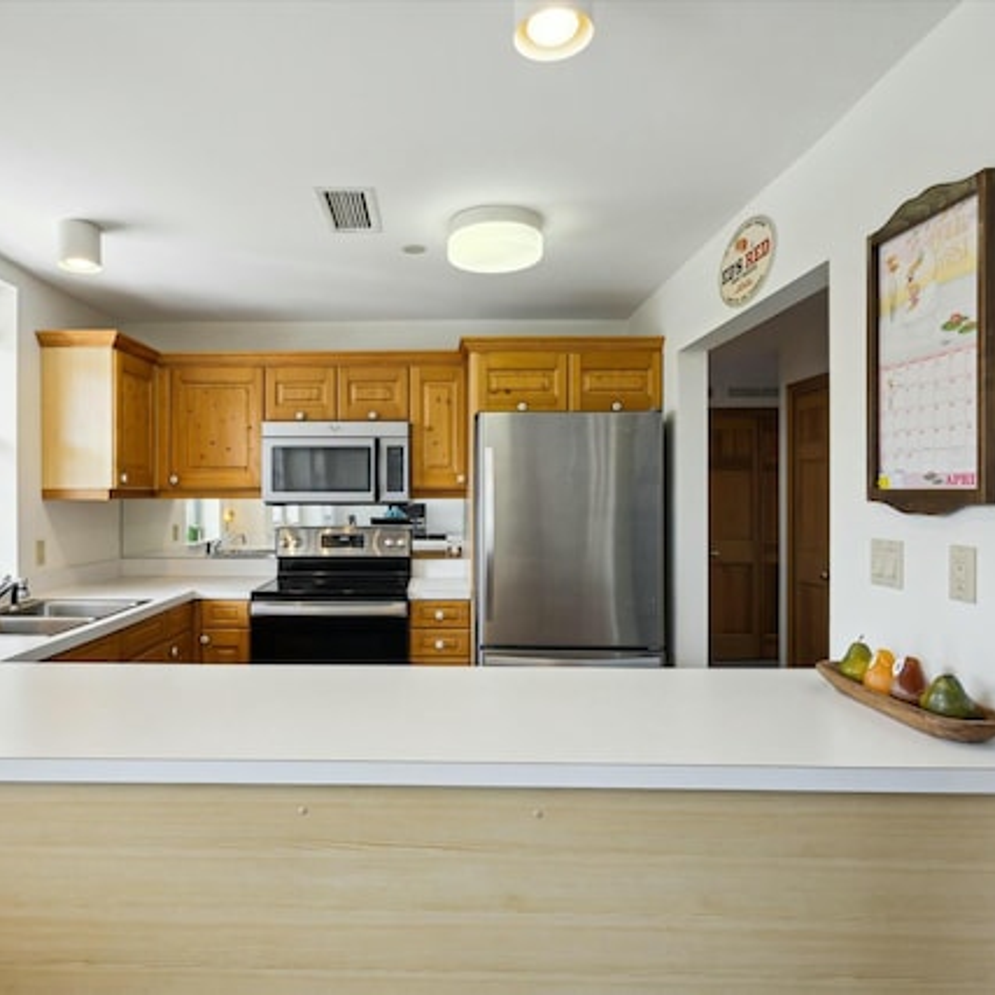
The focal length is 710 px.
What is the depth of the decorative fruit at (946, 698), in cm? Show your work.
Edge pixels: (921, 705), (977, 705)
Actual span ≈ 9.9 cm
Span in the image = 977 - 921 = 56 px
Distance from the camera = focal length * actual span / span in the image = 710 * 9.9 / 56 = 125.5 cm
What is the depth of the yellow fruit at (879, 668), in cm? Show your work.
Edge pixels: (881, 648), (881, 693)
Actual span ≈ 9.1 cm
Span in the image = 693 - 648 = 45 px
Distance from the camera = focal length * actual span / span in the image = 710 * 9.1 / 45 = 143.6 cm
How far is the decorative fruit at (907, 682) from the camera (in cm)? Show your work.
Edge pixels: (909, 655), (909, 702)
Actual span ≈ 9.0 cm
Span in the image = 702 - 655 = 47 px
Distance from the camera = focal length * actual span / span in the image = 710 * 9.0 / 47 = 136.0 cm
